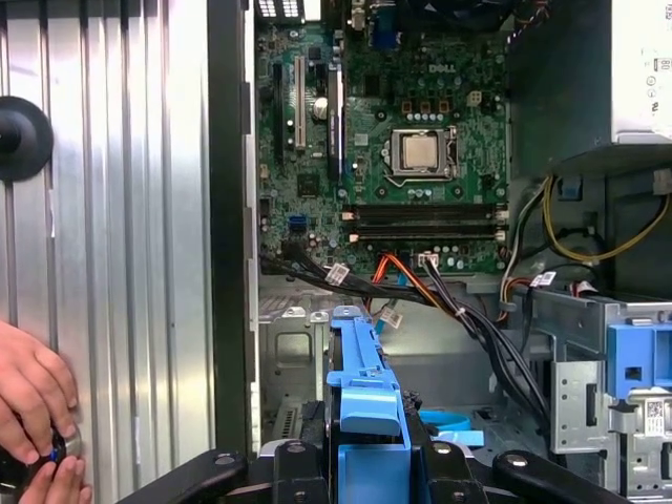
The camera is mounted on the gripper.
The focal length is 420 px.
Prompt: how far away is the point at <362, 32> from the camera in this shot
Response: About 39.3 centimeters from the camera.

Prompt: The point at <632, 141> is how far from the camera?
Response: Around 26.9 centimeters.

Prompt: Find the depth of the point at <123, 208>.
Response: Around 41.6 centimeters.

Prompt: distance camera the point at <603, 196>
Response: I'd say 42.0 centimeters.

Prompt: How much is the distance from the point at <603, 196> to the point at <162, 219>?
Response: Approximately 44.9 centimeters.

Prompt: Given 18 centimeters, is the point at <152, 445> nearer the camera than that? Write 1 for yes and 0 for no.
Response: 0

